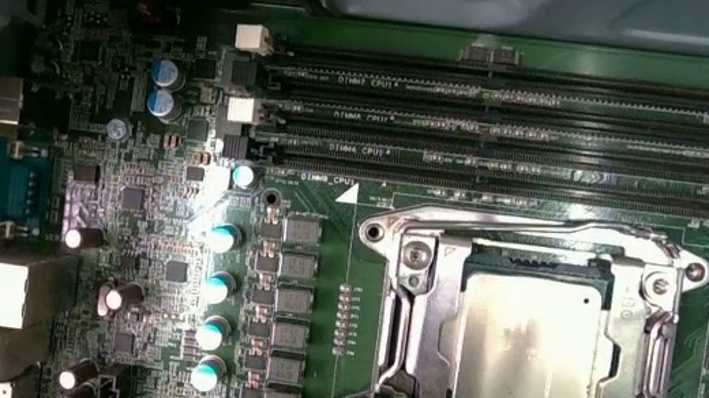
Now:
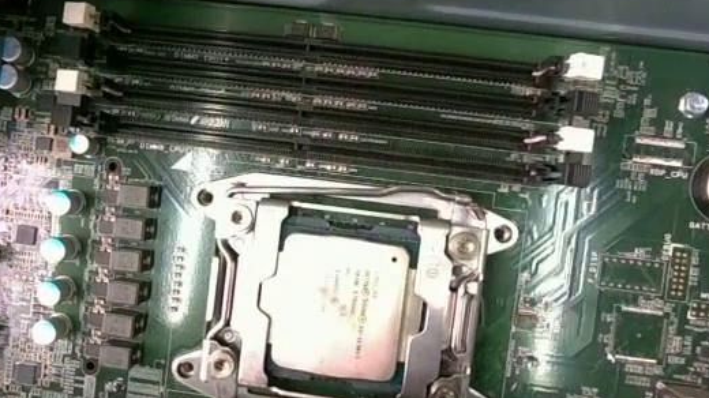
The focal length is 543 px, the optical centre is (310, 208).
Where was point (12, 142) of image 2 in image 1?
[160, 172]
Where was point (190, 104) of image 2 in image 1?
[357, 132]
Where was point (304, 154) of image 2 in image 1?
[481, 187]
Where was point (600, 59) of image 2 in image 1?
out of view
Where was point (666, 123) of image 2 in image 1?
out of view
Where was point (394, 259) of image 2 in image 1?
[586, 300]
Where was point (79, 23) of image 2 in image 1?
[254, 48]
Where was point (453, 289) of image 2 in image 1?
[647, 331]
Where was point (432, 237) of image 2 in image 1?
[627, 277]
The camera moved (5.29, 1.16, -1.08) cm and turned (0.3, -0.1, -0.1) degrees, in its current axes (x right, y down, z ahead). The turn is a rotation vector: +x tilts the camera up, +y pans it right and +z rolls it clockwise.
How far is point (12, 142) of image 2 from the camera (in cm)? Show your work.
Same point in image 1: (160, 172)
Lens distortion: small
With the camera's turn undone = (160, 172) rotated by (-0.3, 0.1, 0.1) degrees = (161, 175)
Shift in x = 161 − 12 = 149 px
Pixels from centre = 161 − 310 = -149 px
Depth = (focal length × move right − pixels from centre × move ahead) / shift = (543 × 5.29 − (-149) × (-1.08)) / 149 = (2872.47 − 160.92) / 149 = 2711.55 / 149 = 18.2 cm
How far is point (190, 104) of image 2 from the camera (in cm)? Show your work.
Same point in image 1: (357, 132)
Lens distortion: small
With the camera's turn undone = (357, 132) rotated by (-0.3, 0.1, 0.1) degrees = (358, 135)
Shift in x = 358 − 190 = 168 px
Pixels from centre = 358 − 310 = 48 px
Depth = (focal length × move right − pixels from centre × move ahead) / shift = (543 × 5.29 − 48 × (-1.08)) / 168 = (2872.47 − (-51.84)) / 168 = 2924.31 / 168 = 17.4 cm
